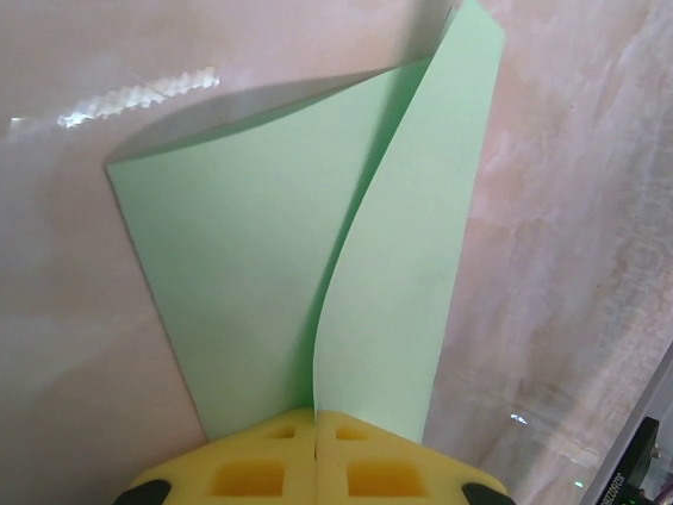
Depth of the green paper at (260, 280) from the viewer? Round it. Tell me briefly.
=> The green paper at (260, 280) lies at roughly 3 inches from the camera.
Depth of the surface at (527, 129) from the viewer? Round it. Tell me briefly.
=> The surface at (527, 129) lies at roughly 5 inches from the camera.
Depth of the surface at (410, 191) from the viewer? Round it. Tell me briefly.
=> The surface at (410, 191) lies at roughly 4 inches from the camera.
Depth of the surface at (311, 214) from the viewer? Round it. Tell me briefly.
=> The surface at (311, 214) lies at roughly 3 inches from the camera.
